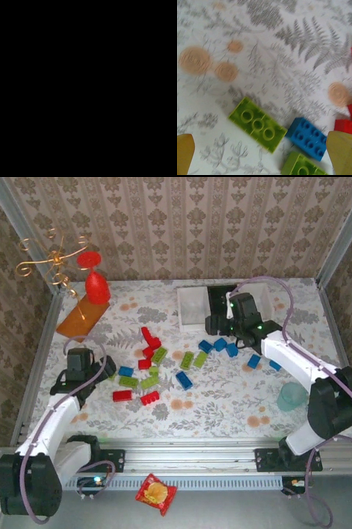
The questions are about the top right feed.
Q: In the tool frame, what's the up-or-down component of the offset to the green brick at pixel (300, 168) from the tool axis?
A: Down by 8.1 cm.
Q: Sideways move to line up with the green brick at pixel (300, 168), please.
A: Right by 4.7 cm.
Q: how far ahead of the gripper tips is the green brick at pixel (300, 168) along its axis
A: 3.5 cm.
